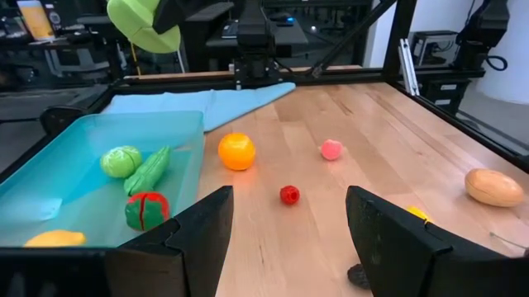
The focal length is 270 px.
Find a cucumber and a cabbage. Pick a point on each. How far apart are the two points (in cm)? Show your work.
Cucumber: pixel (149, 170), depth ≈ 35.0 cm
Cabbage: pixel (121, 161), depth ≈ 35.7 cm
Difference in the image plane ≈ 4.1 cm
Depth difference = 35.7 - 35.0 = 0.7 cm
Distance = √(difference in the image plane² + depth difference²) = √(4.1² + 0.7²) = 4.2 cm
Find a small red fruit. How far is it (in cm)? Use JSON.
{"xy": [288, 195], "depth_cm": 32.9}
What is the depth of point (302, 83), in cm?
71.2
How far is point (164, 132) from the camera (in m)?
0.425
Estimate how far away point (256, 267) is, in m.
0.263
